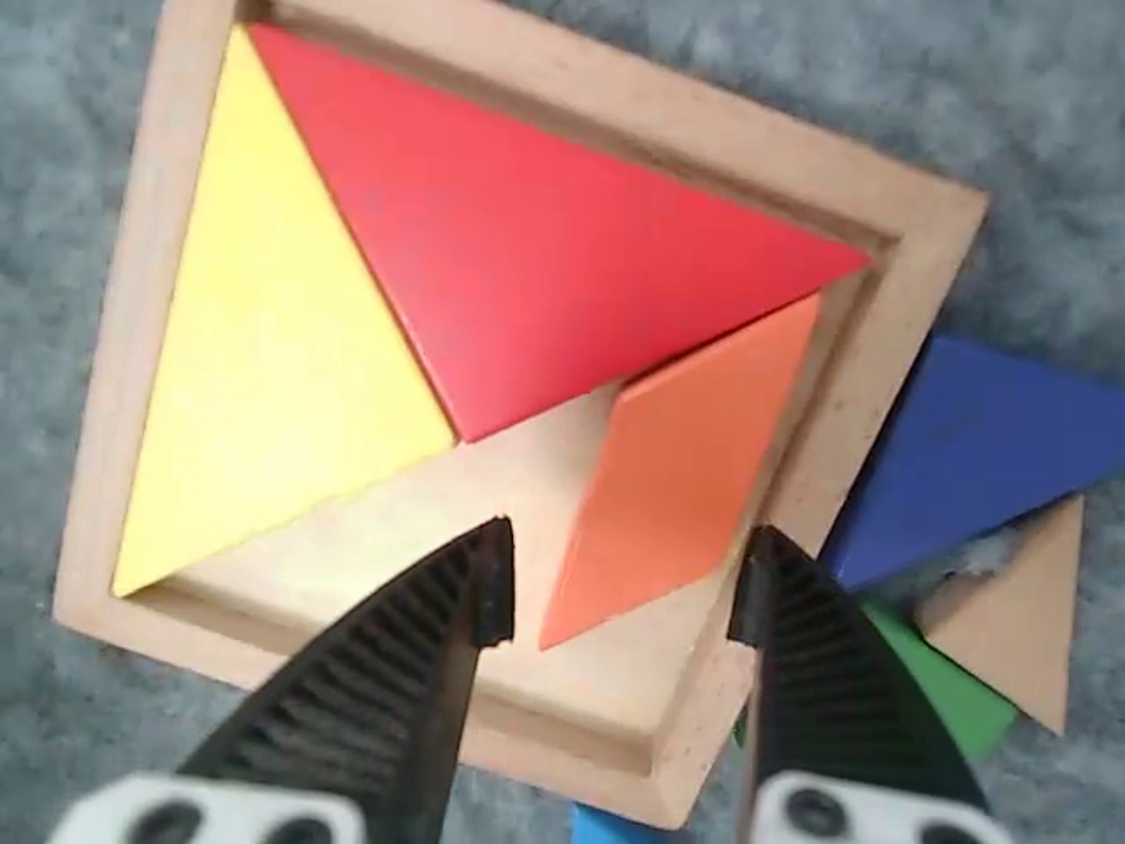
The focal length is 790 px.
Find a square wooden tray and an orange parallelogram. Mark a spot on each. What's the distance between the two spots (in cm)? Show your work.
Square wooden tray: at (906, 218), depth: about 11.7 cm
Orange parallelogram: at (677, 465), depth: about 12.7 cm
Difference in the image plane: about 4.9 cm
Depth difference = 12.7 - 11.7 = 1.0 cm
Total distance = sqrt(difference in the image plane^2 + depth difference^2) = sqrt(4.9^2 + 1.0^2) = 5.0 cm
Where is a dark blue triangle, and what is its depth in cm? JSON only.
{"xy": [985, 442], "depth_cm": 12.7}
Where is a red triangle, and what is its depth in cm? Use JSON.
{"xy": [529, 231], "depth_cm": 11.8}
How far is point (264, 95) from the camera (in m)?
0.115
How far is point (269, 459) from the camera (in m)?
0.131
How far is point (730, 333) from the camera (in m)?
0.123
